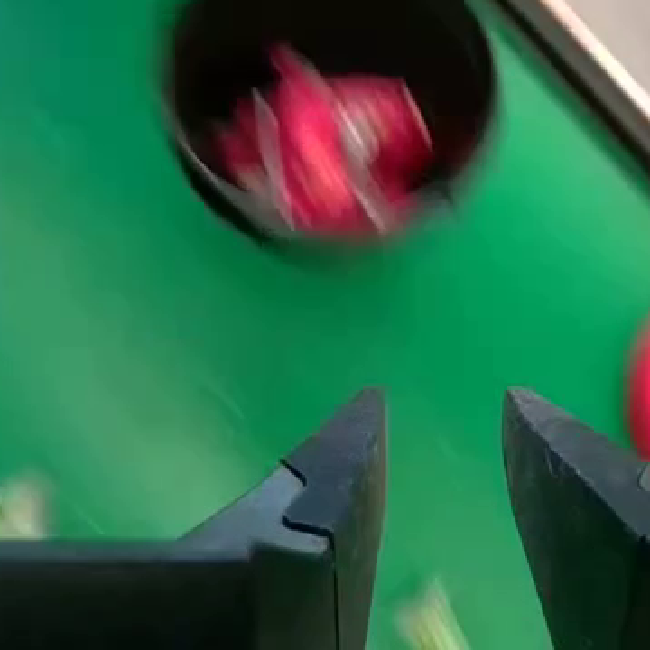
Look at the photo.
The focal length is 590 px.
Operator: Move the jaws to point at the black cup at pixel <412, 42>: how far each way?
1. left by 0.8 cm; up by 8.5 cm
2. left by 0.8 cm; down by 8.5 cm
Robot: 1
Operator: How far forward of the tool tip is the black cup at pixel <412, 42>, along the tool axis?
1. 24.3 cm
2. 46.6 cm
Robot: 1
